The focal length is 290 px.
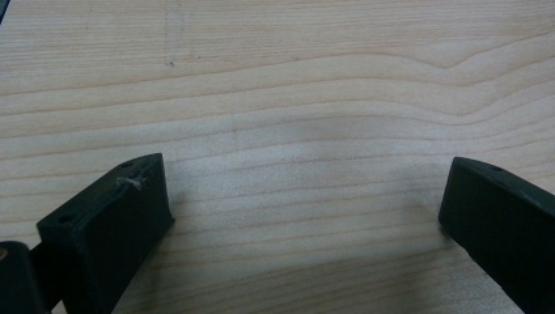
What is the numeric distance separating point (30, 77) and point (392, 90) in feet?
0.520

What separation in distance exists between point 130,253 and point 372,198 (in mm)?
78

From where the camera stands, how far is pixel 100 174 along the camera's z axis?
10.7 centimetres

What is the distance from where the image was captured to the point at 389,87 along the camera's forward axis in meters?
0.123

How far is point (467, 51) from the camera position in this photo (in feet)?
0.429

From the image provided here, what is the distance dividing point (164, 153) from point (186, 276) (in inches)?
1.83

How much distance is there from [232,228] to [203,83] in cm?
6.4

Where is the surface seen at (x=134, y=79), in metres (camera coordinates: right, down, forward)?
(-0.063, -0.034, 0.125)

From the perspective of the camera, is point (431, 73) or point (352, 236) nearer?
point (352, 236)

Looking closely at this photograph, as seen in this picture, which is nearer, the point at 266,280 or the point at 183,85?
the point at 266,280

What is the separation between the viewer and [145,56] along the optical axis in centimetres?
12.9

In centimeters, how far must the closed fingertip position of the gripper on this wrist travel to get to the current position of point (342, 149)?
1.9

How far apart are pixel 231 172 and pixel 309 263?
43 millimetres

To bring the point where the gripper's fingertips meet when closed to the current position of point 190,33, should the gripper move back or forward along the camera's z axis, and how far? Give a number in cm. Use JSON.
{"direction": "forward", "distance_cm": 2.2}

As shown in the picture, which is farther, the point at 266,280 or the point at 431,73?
the point at 431,73

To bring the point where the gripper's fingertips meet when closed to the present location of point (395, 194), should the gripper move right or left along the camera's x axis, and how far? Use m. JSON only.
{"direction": "right", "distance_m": 0.033}

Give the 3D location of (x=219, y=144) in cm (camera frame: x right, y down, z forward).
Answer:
(-2.3, -0.5, 11.1)

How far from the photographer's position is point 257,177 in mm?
106

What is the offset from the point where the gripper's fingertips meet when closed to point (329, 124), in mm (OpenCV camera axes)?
(11, -21, 1)

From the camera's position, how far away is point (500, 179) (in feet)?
0.205

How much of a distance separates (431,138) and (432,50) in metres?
0.048

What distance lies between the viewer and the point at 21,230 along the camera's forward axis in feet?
0.321

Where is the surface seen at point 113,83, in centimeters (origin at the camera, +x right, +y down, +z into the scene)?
(-7.2, -3.3, 12.4)

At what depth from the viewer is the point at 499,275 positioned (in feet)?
0.207

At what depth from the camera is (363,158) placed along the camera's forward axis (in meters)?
0.109
